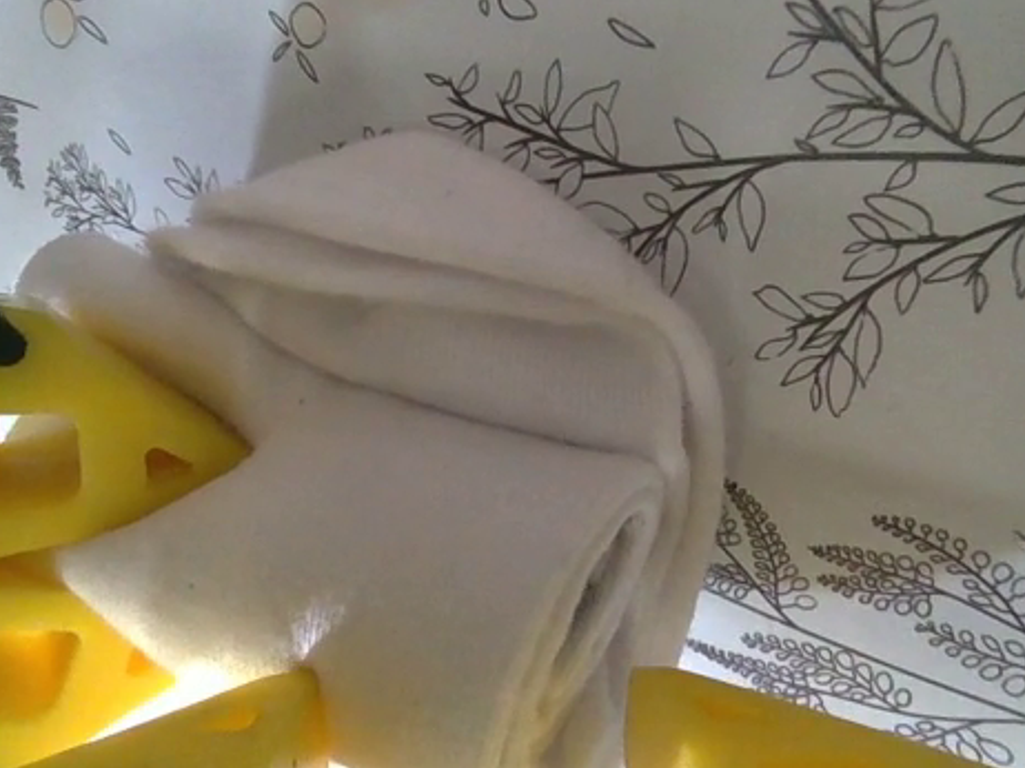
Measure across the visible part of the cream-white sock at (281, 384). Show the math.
Physical size ≈ 9.4 cm
Edge pixels: (43, 248), (688, 618)
Size in pixels = √((688 - 43)² + (618 - 248)²) = 744 px
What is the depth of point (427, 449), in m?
0.093
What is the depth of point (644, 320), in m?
0.089
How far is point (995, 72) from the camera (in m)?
0.076
